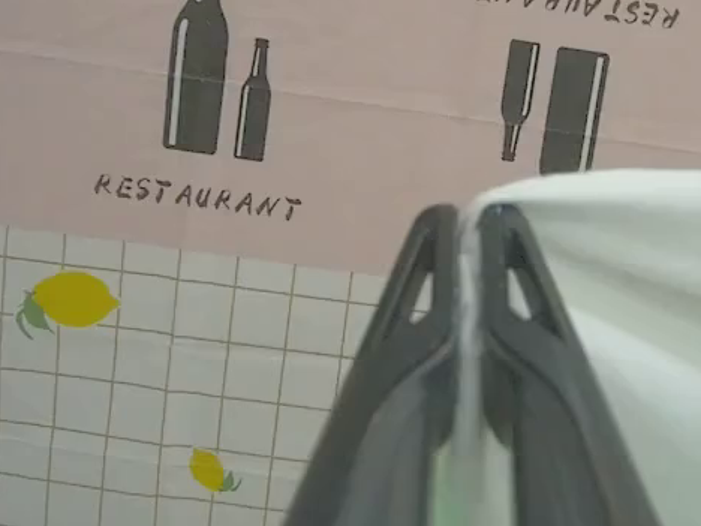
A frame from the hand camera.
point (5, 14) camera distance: 639 mm
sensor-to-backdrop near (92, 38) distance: 638 mm
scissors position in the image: not in frame
